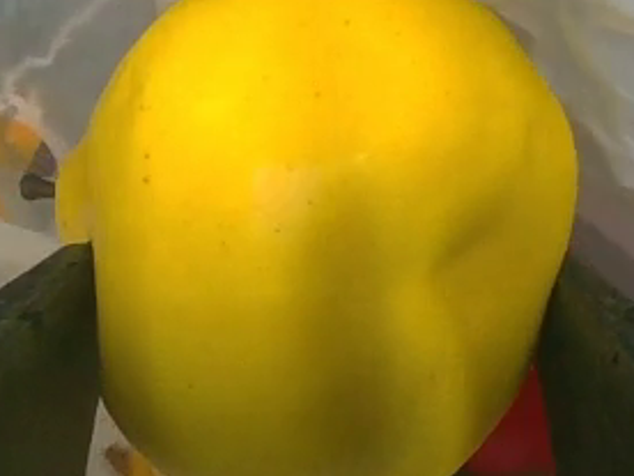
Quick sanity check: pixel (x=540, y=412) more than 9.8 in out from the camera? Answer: no
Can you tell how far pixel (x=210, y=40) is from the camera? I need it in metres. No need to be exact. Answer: 0.12 m
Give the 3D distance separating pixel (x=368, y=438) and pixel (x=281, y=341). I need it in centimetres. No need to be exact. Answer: 2 cm
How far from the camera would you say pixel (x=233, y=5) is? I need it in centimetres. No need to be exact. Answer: 13 cm
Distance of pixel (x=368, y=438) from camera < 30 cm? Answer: yes
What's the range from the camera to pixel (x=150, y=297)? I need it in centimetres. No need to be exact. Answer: 12 cm
